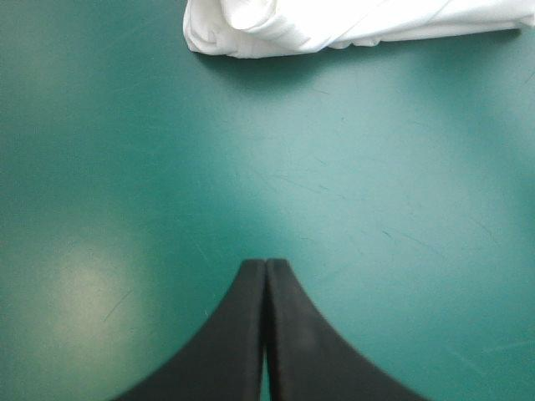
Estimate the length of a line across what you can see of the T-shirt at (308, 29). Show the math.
True span ≈ 26.4 cm
Edges: (183, 29), (513, 29)
Span in pixels = 513 − 183 = 330 px
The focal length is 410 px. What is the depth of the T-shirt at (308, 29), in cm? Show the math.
Depth = focal length × true span ÷ span in pixels = 410 × 26.4 ÷ 330 = 32.8 cm
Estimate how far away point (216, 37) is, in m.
0.312
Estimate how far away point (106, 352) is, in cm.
31.0
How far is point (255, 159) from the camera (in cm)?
32.5
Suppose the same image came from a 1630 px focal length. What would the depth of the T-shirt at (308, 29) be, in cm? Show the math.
Depth = focal length × true span ÷ span in pixels = 1630 × 26.4 ÷ 330 = 130.4 cm
